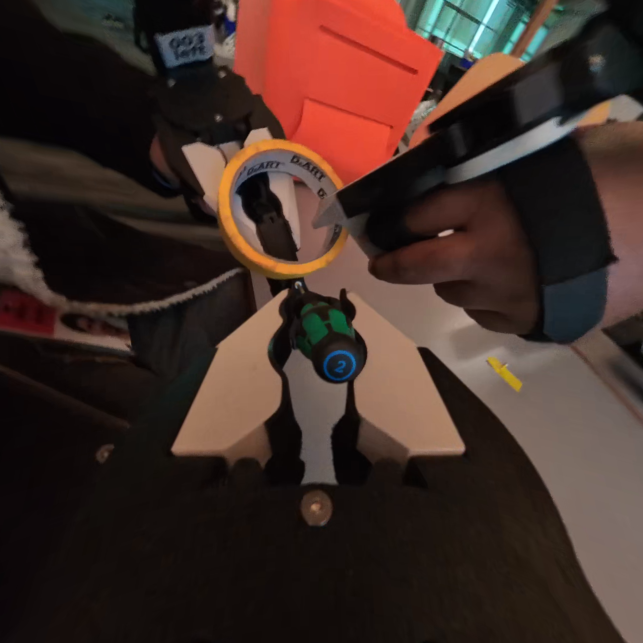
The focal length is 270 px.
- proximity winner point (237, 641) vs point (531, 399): point (237, 641)
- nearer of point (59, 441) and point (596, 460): point (59, 441)
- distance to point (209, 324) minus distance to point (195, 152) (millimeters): 131
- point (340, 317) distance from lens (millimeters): 99
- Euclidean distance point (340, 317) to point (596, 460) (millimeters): 473
